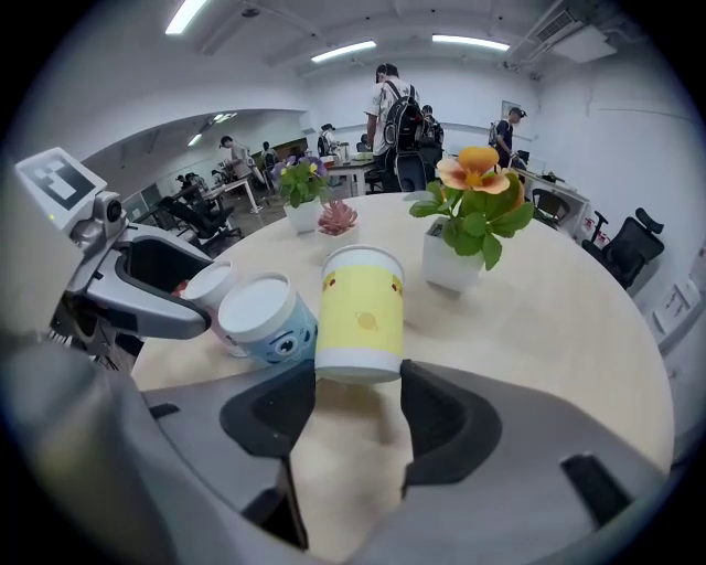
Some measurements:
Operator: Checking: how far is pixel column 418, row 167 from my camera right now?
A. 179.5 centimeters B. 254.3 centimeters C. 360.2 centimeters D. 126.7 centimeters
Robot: D.
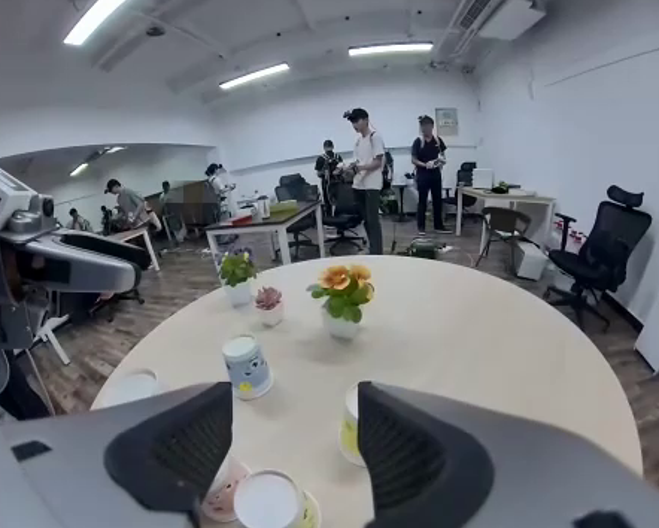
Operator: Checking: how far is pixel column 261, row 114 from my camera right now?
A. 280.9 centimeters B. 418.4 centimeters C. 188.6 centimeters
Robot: B.
